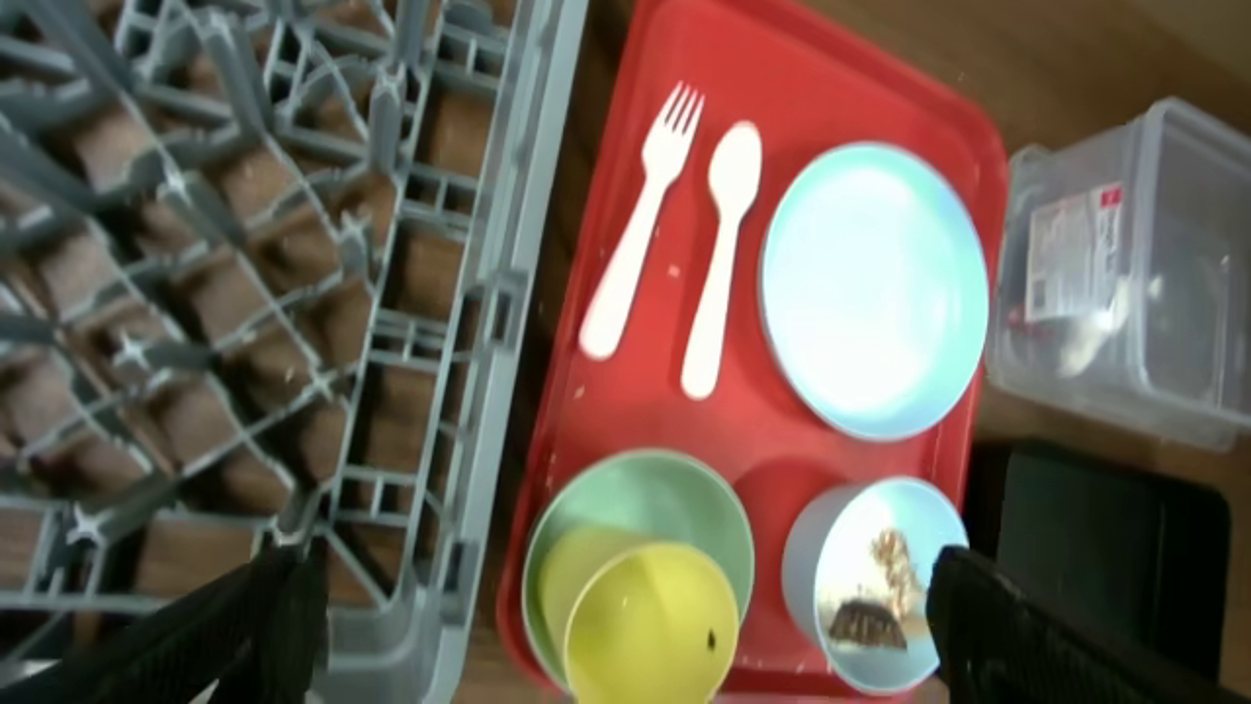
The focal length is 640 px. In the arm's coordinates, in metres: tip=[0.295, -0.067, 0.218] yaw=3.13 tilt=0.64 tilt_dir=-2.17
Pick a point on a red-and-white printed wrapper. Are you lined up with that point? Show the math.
Red-and-white printed wrapper: pixel (1074, 255)
Spot straight below the gripper: (475, 472)
Offset right in the image: about 0.381 m
Offset up in the image: about 0.120 m
Image right, in the arm's axes = (cos(yaw), sin(yaw)) = (cos(3.13), sin(3.13)) = (-1.000, 0.012)
Image up, in the arm's axes = (-sin(yaw), cos(yaw)) = (-0.012, -1.000)
Move = offset right * image right + offset up * image up = 0.381 * (-1.000, 0.012) + 0.120 * (-0.012, -1.000) = (-0.382, -0.115) m
Target = tip + move = (0.295, -0.067) + (-0.382, -0.115) = (-0.087, -0.182) m
Length of the move = sqrt((-0.382)^2 + (-0.115)^2) = 0.399 m
Lined up (within 0.02 m)? 0.399 >= 0.02, so no
